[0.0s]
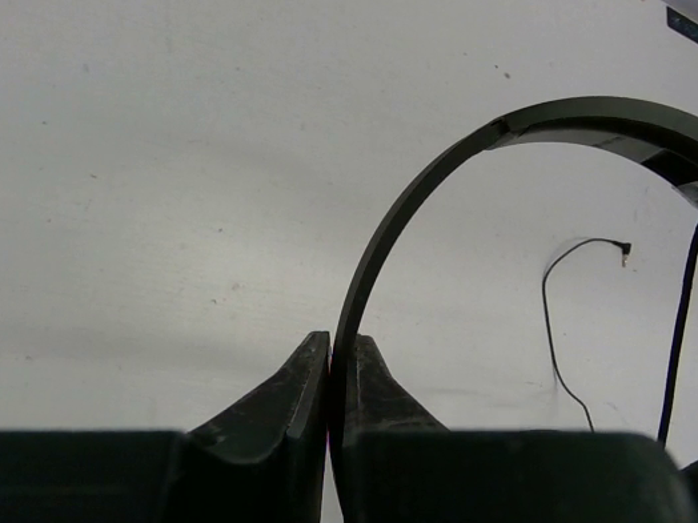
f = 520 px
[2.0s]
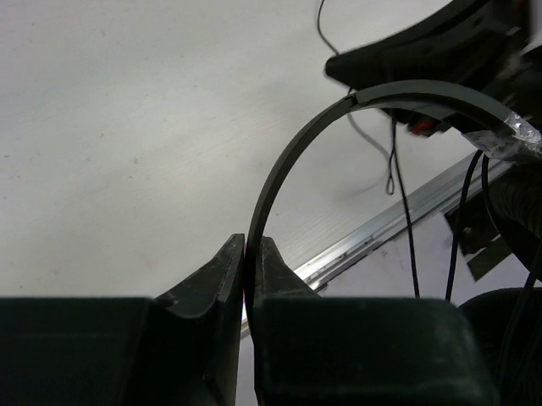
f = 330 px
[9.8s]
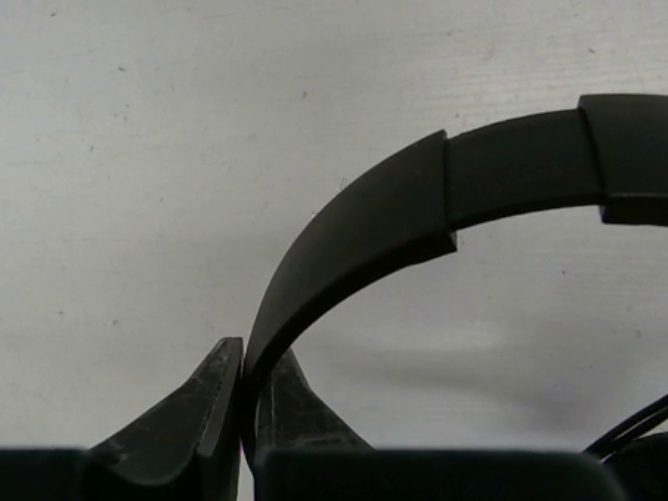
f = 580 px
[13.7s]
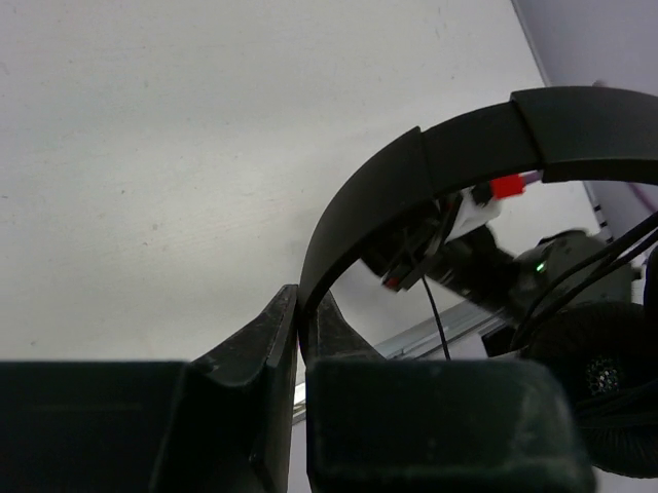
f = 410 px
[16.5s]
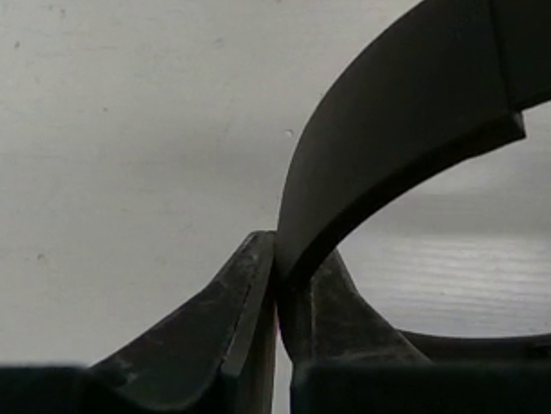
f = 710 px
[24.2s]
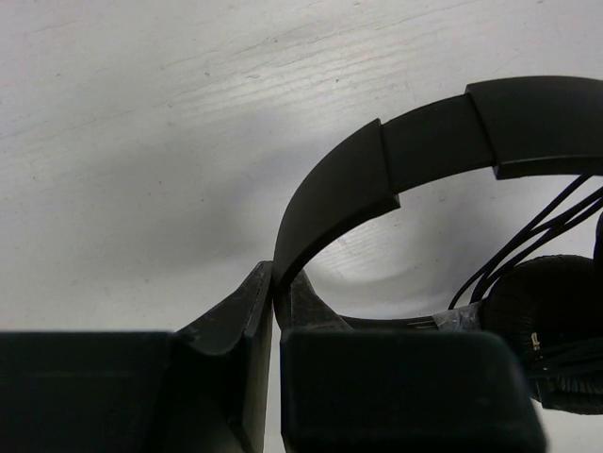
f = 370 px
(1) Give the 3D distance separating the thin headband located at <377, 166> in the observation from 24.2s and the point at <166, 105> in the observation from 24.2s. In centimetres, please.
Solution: ~14.5cm
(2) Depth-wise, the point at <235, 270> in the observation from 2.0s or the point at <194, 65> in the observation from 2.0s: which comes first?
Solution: the point at <235, 270> in the observation from 2.0s
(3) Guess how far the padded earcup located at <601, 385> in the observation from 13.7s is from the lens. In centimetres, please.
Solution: ~15.5cm
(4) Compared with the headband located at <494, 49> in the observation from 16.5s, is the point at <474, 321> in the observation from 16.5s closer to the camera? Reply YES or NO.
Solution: NO
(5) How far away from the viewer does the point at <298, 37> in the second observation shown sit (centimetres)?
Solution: ~43.9cm
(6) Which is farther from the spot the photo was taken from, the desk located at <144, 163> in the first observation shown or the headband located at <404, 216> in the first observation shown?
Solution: the desk
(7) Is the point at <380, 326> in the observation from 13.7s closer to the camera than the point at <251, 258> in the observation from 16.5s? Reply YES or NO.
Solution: NO
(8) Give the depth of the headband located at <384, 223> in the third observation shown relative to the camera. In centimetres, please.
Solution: ~8.8cm
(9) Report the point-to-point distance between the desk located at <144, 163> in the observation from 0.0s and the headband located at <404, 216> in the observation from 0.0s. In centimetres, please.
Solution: ~31.9cm
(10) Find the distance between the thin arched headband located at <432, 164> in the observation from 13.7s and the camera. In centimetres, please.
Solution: ~8.3cm
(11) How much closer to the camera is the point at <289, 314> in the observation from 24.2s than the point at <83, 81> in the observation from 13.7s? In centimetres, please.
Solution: 30.1cm
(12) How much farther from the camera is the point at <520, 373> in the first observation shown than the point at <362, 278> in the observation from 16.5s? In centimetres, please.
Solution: 19.7cm
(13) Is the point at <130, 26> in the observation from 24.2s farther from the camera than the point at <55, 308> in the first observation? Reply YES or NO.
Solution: NO
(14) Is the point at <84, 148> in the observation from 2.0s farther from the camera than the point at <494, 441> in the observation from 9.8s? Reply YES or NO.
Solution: YES
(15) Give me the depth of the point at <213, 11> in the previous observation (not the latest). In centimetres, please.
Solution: ~29.3cm
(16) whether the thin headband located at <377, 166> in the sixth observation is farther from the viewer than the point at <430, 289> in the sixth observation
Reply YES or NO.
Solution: NO
